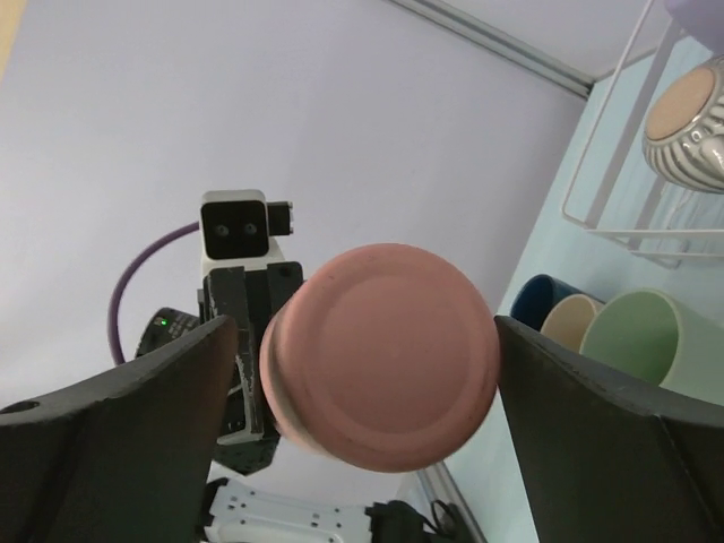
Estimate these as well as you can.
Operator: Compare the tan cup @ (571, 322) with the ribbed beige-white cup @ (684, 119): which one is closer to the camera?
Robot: The ribbed beige-white cup
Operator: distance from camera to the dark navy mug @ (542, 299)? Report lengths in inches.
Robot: About 21.4 in
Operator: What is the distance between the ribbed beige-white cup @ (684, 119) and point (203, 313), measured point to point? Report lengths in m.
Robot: About 0.374 m
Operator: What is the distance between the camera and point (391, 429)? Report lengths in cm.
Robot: About 10.9 cm
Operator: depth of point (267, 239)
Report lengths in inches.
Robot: About 11.9 in
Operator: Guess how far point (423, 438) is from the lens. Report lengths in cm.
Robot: About 11.0 cm
